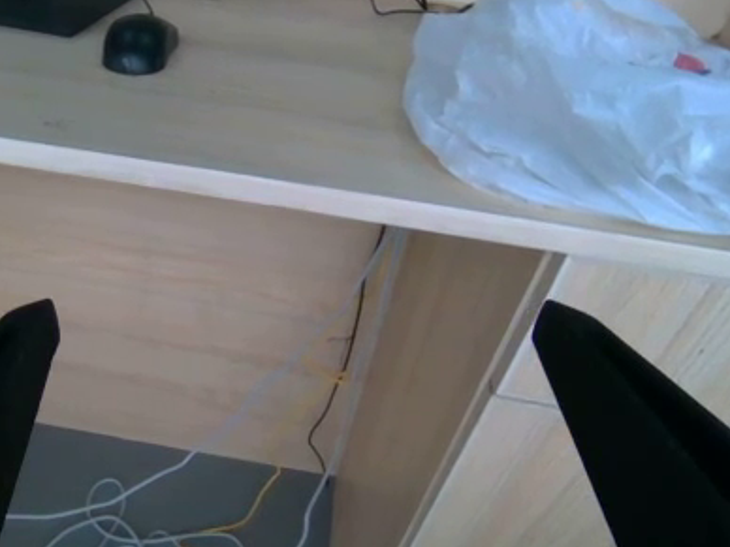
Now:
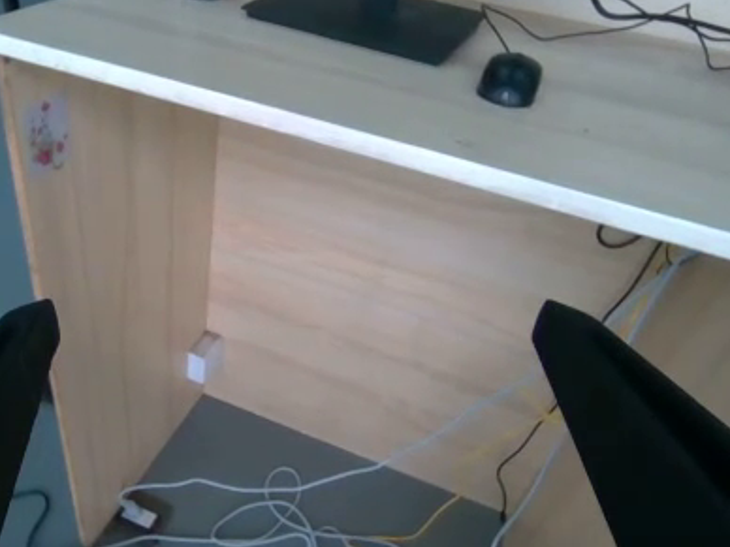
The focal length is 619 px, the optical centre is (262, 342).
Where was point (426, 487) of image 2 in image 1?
[249, 466]
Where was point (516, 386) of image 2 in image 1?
[307, 355]
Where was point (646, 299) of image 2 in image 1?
[395, 252]
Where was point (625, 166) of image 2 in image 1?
[231, 126]
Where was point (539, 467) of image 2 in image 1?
[344, 425]
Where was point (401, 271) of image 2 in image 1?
[166, 258]
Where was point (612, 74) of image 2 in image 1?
[271, 28]
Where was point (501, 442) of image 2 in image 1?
[310, 412]
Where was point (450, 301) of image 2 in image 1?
[222, 281]
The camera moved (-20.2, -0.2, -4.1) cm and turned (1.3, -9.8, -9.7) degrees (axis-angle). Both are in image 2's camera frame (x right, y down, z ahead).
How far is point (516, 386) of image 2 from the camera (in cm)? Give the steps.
In image 1: (307, 355)
Lens distortion: small
With the camera's turn undone = (307, 355) rotated by (-1.3, 9.8, 9.7) degrees = (411, 386)
Shift in x = 411 - 516 = -105 px
Pixels from centre = 411 - 262 = 149 px
Depth = (focal length * move right - pixels from centre * move ahead) / shift = (619 * (-20.2) - 149 * (-4.1)) / (-105) = (-12503.8 - (-610.9)) / (-105) = -11892.9 / (-105) = 113.3 cm
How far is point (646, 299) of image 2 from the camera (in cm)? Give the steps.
In image 1: (395, 252)
Lens distortion: small
With the camera's turn undone = (395, 252) rotated by (-1.3, 9.8, 9.7) degrees = (523, 296)
Shift in x = 523 - 646 = -123 px
Pixels from centre = 523 - 262 = 261 px
Depth = (focal length * move right - pixels from centre * move ahead) / shift = (619 * (-20.2) - 261 * (-4.1)) / (-123) = (-12503.8 - (-1070.1)) / (-123) = -11433.7 / (-123) = 93.0 cm
